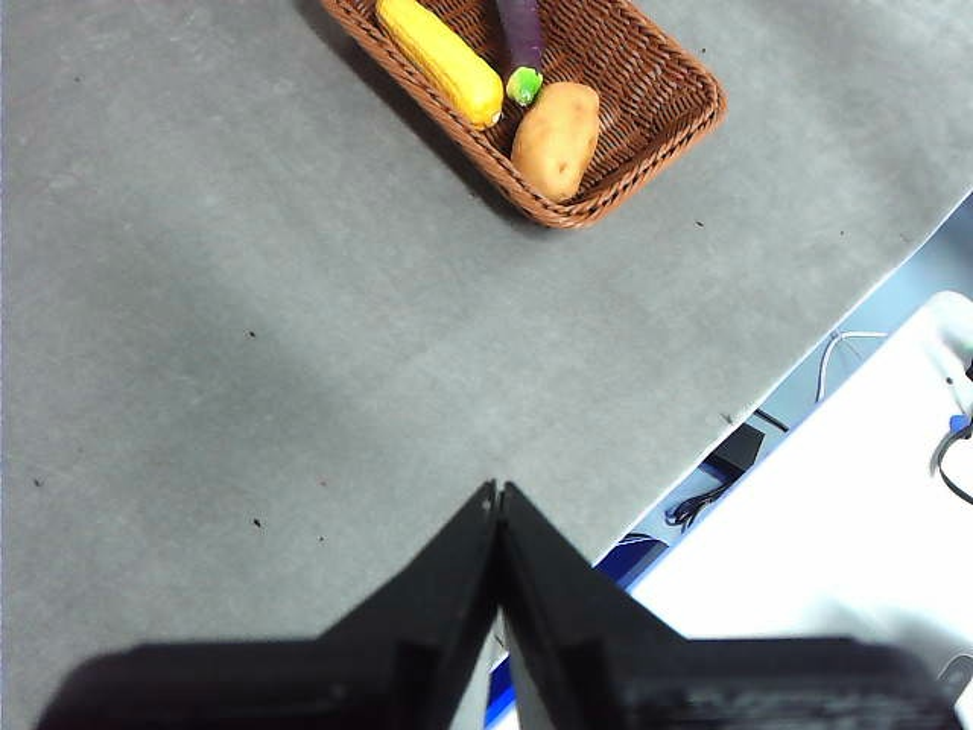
Please tell me the depth of the potato as seen from the camera. Answer: 48.6 cm.
How far back from the lens is the yellow corn cob? Answer: 48.8 cm.
With the gripper opened to 2 cm, will the potato fit between the fingers? (yes/no) Answer: No.
Now find how far the yellow corn cob at (x=447, y=61) is from the potato at (x=555, y=140). Answer: 9.4 cm.
